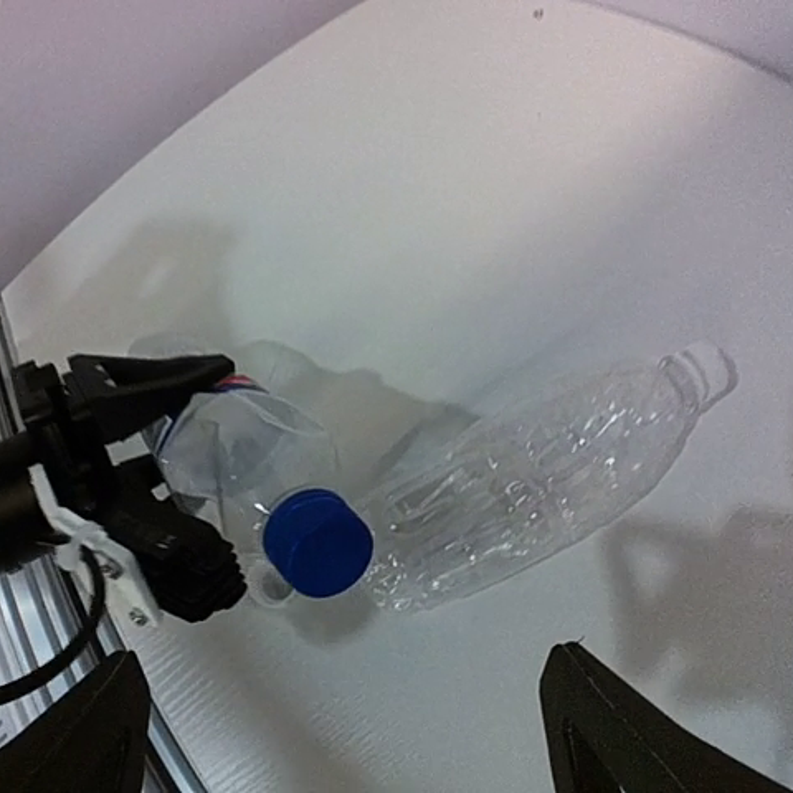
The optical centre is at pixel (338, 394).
[request] Determine the 3D coordinates of the blue-capped bottle in the camera frame, defined as x right, y forward, z up, and express them in cm.
[reply] -3.6, 20.7, -2.2
